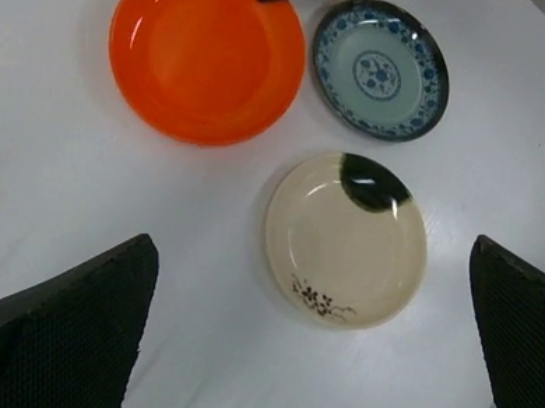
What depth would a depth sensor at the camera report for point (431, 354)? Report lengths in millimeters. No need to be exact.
Maybe 481 millimetres.
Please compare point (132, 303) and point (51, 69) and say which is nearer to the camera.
Point (132, 303) is in front.
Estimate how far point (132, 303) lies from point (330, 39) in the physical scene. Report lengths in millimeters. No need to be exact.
Straight line: 429 millimetres.
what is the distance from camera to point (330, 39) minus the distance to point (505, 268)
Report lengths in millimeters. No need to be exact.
Roughly 401 millimetres.
